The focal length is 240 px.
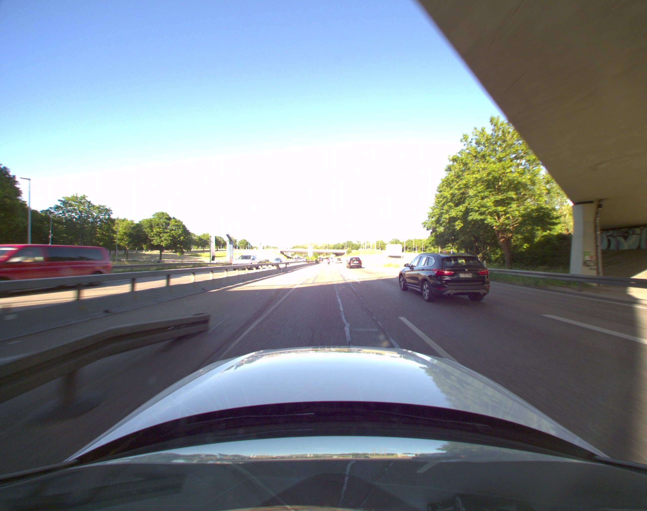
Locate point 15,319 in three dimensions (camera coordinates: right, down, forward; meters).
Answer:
(-5.38, 1.11, 4.16)

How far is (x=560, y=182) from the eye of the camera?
10897 millimetres

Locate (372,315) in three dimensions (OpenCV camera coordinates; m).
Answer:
(1.14, 1.57, 6.28)

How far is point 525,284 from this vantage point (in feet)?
42.1

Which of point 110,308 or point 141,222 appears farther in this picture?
point 141,222

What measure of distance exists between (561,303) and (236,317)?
9.70 metres

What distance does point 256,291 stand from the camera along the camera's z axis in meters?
10.4

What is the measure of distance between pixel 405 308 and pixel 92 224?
73083 millimetres

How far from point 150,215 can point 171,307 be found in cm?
7482

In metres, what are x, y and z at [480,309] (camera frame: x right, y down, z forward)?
(4.23, 1.52, 6.71)

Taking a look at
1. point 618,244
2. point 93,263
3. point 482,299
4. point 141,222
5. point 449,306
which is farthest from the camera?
point 141,222

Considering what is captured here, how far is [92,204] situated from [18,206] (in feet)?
78.8

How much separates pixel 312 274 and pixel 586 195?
1808 centimetres

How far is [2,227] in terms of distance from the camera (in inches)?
1963

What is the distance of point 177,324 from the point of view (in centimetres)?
399

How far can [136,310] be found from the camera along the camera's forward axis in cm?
622

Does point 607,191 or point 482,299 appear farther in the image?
point 607,191

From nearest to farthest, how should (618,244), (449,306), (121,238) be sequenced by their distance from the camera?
1. (449,306)
2. (618,244)
3. (121,238)

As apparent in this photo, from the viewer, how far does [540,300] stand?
27.1 feet

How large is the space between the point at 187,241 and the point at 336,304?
255 ft

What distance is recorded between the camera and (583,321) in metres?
5.46

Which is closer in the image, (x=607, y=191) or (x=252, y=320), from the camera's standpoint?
(x=252, y=320)

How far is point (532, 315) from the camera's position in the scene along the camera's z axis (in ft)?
19.8
